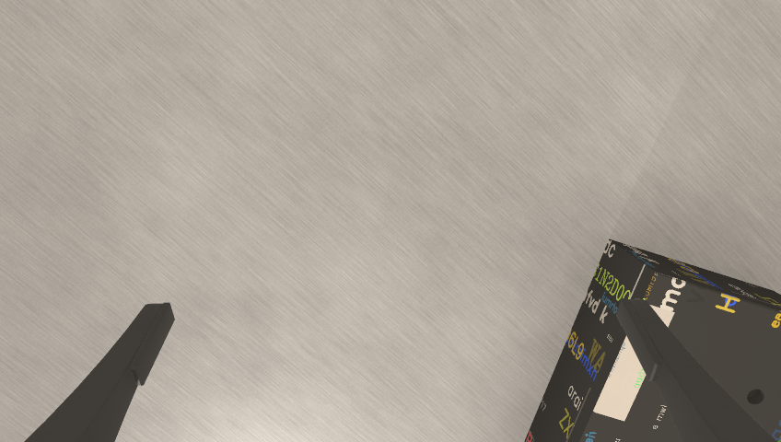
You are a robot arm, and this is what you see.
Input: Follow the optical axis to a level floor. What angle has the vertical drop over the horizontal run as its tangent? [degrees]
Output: 77°
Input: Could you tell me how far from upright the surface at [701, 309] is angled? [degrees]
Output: 90°
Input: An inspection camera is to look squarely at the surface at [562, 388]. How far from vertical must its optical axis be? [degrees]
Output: 90°
